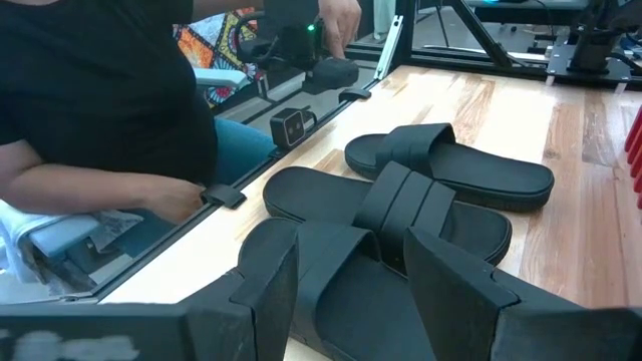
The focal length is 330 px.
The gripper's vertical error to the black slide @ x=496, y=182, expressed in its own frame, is 6.9 centimeters down.
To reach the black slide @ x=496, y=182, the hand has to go right.
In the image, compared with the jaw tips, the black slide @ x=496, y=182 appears higher.
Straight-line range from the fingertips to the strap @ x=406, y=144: 29.1 centimeters.
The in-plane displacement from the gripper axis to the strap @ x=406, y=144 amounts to 8.6 centimeters right and 3.6 centimeters down.
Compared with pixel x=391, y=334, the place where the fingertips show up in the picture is higher.
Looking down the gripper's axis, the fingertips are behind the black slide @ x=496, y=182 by 23.9 centimeters.
